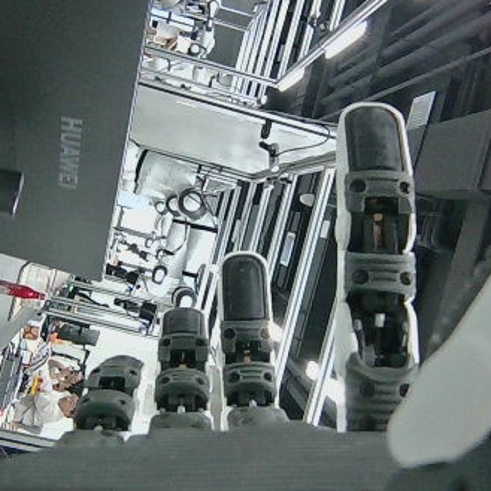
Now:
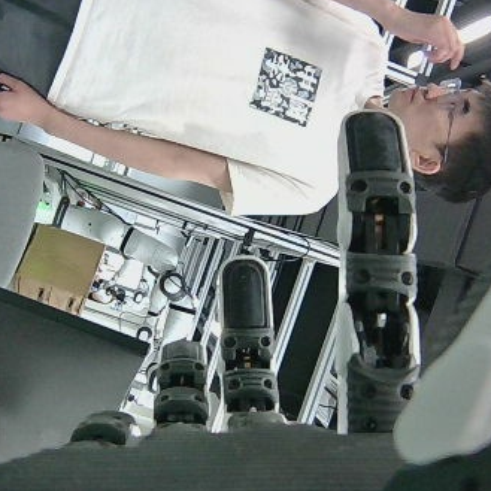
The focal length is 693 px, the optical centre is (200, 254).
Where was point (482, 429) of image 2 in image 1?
on the gripper
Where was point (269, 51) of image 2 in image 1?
out of view
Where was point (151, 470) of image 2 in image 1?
on the gripper
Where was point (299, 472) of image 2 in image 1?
on the gripper
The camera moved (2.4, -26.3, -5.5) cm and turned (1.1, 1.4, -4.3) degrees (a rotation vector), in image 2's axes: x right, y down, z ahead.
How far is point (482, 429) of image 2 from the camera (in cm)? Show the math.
Match in image 1: it moves with the camera, so can't triangulate
Depth ≈ 7.9 cm
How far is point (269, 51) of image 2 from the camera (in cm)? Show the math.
Match in image 1: out of view, so can't triangulate
Depth ≈ 125.3 cm
